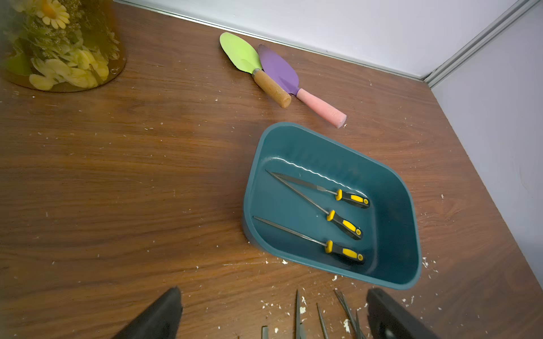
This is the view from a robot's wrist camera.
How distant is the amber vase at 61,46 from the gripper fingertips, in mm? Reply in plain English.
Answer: It's 304mm.
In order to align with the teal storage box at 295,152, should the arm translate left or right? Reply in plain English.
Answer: My answer: right.
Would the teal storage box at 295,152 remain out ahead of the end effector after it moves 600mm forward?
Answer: no
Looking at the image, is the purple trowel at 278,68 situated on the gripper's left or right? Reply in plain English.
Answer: My answer: right.
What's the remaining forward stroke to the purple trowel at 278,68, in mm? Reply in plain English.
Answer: 374mm.
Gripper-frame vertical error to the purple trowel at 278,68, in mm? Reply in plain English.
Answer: It's 109mm up.
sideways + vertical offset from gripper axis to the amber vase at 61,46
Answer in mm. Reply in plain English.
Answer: Shift 218mm left and 119mm up.
